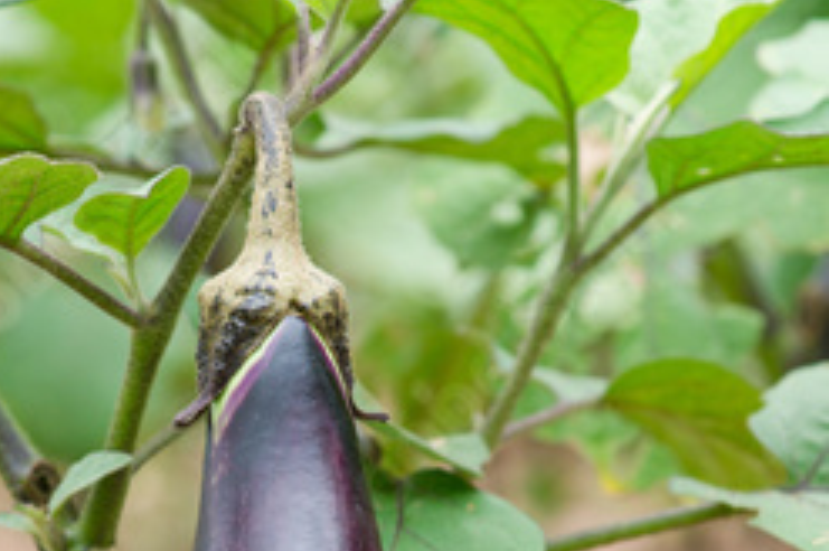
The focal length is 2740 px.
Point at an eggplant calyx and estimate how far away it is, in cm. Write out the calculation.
Location: (266, 270)
Edge pixels: (186, 425), (280, 102)
Size in pixels = sqrt((280 - 186)^2 + (425 - 102)^2) = 336 px
True size: about 7.6 cm
Depth = focal length * true size / size in pixels = 2740 * 7.6 / 336 = 62.0 cm
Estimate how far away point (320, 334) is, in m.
0.63
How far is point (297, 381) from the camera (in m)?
0.61
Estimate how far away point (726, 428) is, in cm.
81.5
